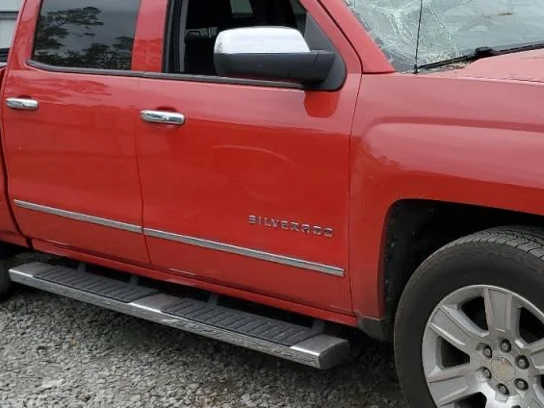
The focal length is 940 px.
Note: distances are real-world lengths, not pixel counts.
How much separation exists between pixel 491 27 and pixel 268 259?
4.13ft

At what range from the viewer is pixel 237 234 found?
12.1 feet

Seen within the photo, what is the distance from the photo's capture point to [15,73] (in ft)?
15.3

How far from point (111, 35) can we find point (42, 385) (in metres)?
1.61

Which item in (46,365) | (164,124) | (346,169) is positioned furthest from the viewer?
(46,365)

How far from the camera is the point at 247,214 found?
11.9ft

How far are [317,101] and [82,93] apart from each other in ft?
4.46

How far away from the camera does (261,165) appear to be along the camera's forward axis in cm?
352

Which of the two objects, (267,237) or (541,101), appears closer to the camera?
(541,101)

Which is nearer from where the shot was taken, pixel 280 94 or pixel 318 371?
pixel 280 94

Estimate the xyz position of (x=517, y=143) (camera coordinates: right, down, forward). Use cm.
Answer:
(74, -18, 275)

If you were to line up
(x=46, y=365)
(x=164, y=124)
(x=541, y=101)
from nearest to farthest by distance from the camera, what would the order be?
(x=541, y=101)
(x=164, y=124)
(x=46, y=365)

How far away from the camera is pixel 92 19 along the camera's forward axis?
438 cm

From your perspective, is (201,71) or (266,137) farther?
(201,71)

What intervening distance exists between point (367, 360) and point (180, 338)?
103 centimetres

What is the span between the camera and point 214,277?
12.8 feet

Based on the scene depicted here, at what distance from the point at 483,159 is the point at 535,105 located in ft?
0.75

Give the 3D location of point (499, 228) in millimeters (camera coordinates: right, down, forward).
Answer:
(726, 78, 2936)

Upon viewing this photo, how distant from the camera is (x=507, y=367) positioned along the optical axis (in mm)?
2893

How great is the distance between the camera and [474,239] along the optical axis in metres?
2.92

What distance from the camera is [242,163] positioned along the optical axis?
359 centimetres

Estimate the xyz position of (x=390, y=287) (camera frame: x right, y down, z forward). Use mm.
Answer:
(419, 294, 3279)

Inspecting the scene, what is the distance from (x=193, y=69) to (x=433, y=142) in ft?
4.99
